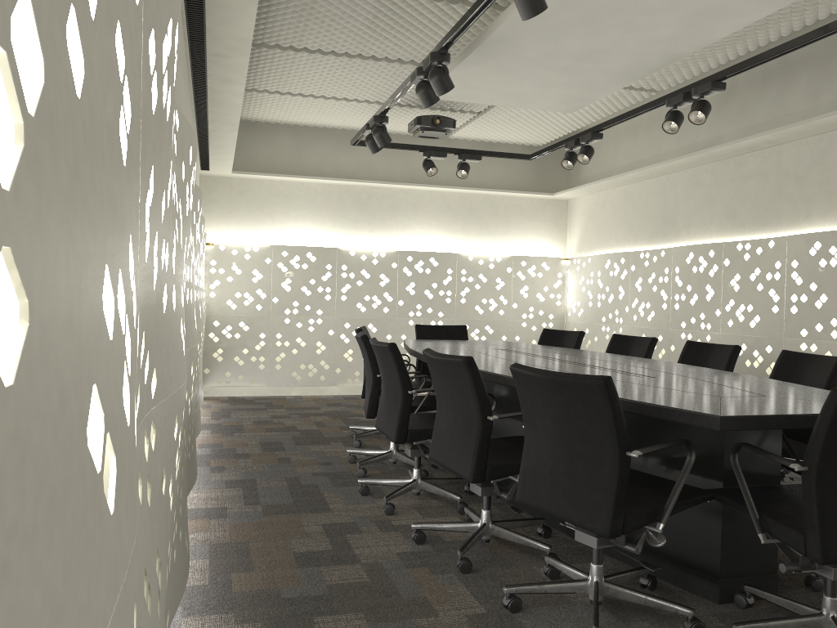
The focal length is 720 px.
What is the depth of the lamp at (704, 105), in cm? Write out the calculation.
Edges: (717, 80), (691, 122)
Actual size ≈ 25.4 cm
Size in pixels = √((717 − 691)² + (122 − 80)²) = 49 px
Distance from the camera = focal length × actual size / size in pixels = 720 × 25.4 / 49 = 373.2 cm
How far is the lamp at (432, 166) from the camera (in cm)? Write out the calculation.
Edges: (433, 150), (433, 176)
Actual size ≈ 19.6 cm
Size in pixels = 176 − 150 = 26 px
Distance from the camera = focal length × actual size / size in pixels = 720 × 19.6 / 26 = 542.8 cm
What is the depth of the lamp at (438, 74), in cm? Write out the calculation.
Edges: (430, 51), (449, 91)
Actual size ≈ 20.0 cm
Size in pixels = √((449 − 430)² + (91 − 51)²) = 44 px
Distance from the camera = focal length × actual size / size in pixels = 720 × 20.0 / 44 = 327.3 cm
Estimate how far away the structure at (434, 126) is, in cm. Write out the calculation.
Edges: (407, 126), (455, 126)
Actual size ≈ 38.3 cm
Size in pixels = 455 − 407 = 48 px
Distance from the camera = focal length × actual size / size in pixels = 720 × 38.3 / 48 = 574.5 cm
